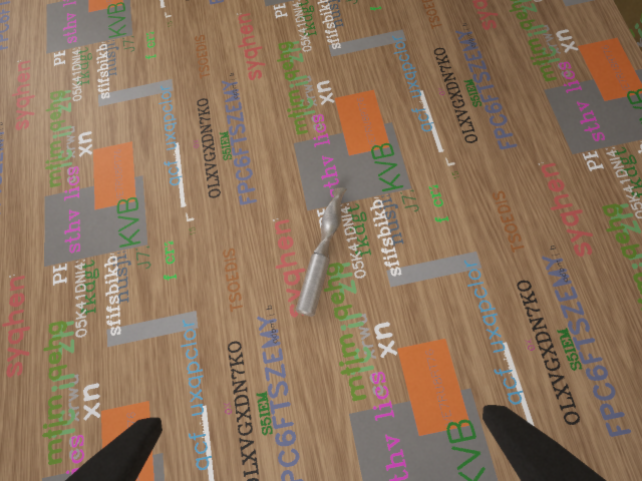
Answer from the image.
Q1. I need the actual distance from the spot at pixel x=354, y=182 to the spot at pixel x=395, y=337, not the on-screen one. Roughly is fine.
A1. ~11 centimeters

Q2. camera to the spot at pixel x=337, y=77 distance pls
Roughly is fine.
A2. ~31 centimeters

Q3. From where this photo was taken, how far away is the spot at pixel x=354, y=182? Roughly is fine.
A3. ~28 centimeters

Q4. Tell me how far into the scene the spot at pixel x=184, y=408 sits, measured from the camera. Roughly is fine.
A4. ~25 centimeters

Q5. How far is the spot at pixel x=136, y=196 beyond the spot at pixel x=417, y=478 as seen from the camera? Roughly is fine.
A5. ~6 centimeters

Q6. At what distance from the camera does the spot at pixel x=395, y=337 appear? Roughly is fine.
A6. ~25 centimeters

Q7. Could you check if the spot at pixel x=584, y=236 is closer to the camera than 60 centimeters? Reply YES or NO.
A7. YES

